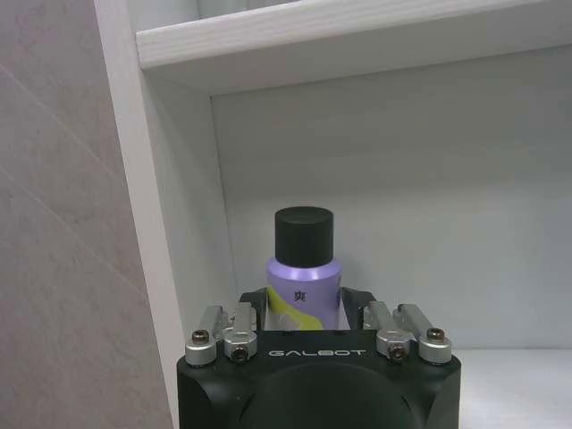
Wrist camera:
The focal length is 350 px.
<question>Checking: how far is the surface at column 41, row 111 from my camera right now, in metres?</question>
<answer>Approximately 0.281m</answer>
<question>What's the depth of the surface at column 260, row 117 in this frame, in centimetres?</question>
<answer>Approximately 25.0cm</answer>
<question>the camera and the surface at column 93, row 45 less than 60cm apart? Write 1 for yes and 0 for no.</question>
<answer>1</answer>
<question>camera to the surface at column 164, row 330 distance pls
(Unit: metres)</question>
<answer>Approximately 0.187m</answer>
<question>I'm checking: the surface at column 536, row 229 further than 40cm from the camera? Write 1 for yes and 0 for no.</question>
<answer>0</answer>
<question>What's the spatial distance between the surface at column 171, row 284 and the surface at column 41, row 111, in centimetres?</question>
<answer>Approximately 20.6cm</answer>
